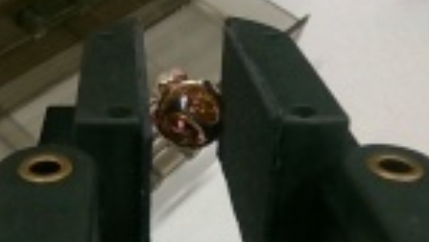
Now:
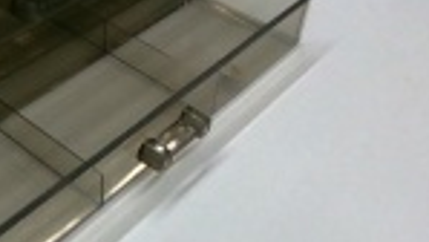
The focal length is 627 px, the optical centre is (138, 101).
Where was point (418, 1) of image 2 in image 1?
[407, 23]
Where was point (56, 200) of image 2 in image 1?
hidden
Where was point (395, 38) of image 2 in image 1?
[382, 62]
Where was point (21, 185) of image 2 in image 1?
hidden
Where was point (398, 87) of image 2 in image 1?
[380, 115]
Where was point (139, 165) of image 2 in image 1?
hidden
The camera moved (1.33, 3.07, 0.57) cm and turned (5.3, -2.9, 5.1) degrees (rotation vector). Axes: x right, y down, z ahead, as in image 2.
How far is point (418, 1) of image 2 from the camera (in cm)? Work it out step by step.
Match in image 1: (407, 23)
Lens distortion: small
Corrected for the turn = (407, 23) rotated by (-5.3, 2.9, -5.1) degrees = (437, 55)
Disparity in y = 55 - 1 = 54 px
Pixels from centre = 55 - 101 = -46 px
Depth = (focal length · move down - pixels from centre · move ahead) / disparity = (627 · 3.07 - (-46) · 0.57) / 54 = (1924.89 - (-26.22)) / 54 = 1951.11 / 54 = 36.1 cm
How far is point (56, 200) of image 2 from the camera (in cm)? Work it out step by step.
Match in image 1: hidden, so can't triangulate
Estimated depth ≈ 21.1 cm
